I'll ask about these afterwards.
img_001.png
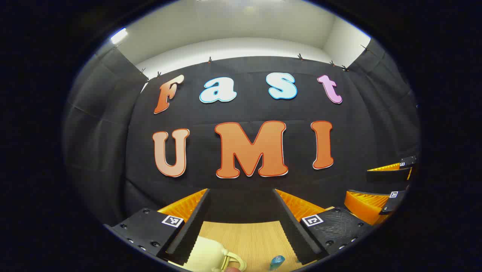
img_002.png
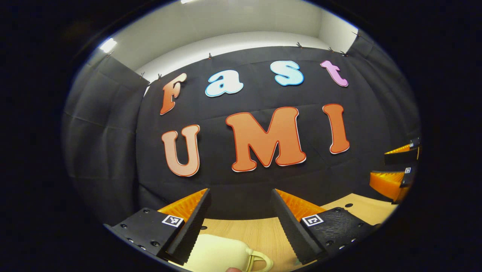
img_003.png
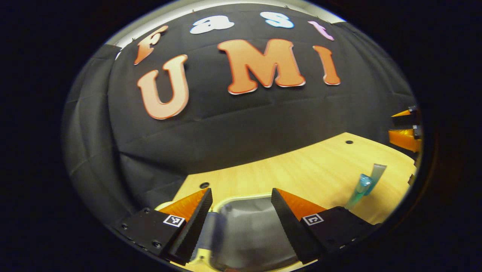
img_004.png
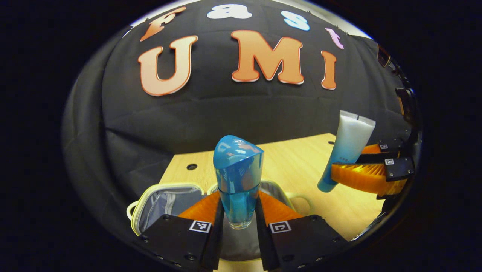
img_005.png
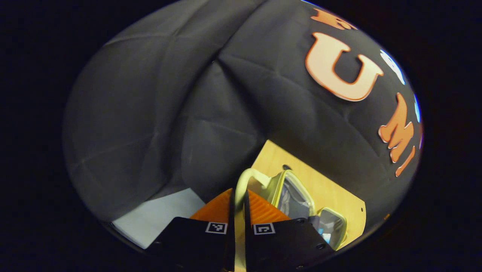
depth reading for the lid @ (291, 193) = 11.7 inches
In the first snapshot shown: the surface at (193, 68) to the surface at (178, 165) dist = 16.2 inches
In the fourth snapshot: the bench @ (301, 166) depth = 20.5 inches
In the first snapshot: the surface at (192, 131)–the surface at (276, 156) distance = 8.9 inches
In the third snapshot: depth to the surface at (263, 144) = 24.9 inches
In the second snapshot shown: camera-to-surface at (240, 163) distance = 11.3 inches
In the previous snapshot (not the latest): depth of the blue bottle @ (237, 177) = 3.4 inches
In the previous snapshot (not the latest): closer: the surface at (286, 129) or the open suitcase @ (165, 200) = the open suitcase @ (165, 200)
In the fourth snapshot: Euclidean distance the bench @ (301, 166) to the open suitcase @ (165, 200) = 23.9 inches
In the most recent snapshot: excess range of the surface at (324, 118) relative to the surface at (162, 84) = 3.6 inches
